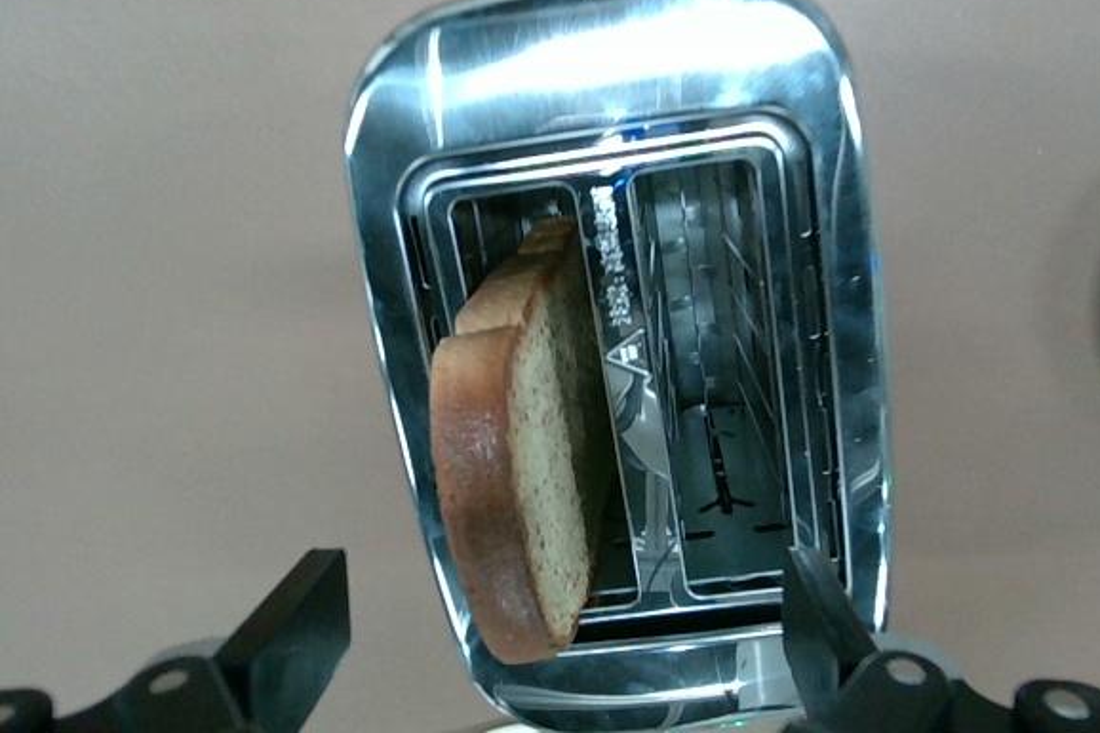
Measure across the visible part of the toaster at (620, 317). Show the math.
Actual size ≈ 15.0 cm
Edge pixels: (378, 348), (880, 284)
Apparent size = √((880 − 378)² + (348 − 284)²) = 506 px
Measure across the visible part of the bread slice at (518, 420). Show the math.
Actual size ≈ 11.0 cm
Edge pixels: (497, 269), (552, 654)
Apparent size = √((552 − 497)² + (654 − 269)²) = 389 px
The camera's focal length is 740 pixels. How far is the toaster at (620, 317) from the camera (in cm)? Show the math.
Distance from the camera = focal length × actual size ÷ apparent size = 740 × 15.0 ÷ 506 = 21.9 cm
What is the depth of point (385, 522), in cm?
44.1
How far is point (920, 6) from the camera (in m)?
0.364
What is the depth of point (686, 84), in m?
0.198
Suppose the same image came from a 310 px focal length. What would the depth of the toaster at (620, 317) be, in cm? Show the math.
Distance from the camera = focal length × actual size ÷ apparent size = 310 × 15.0 ÷ 506 = 9.2 cm
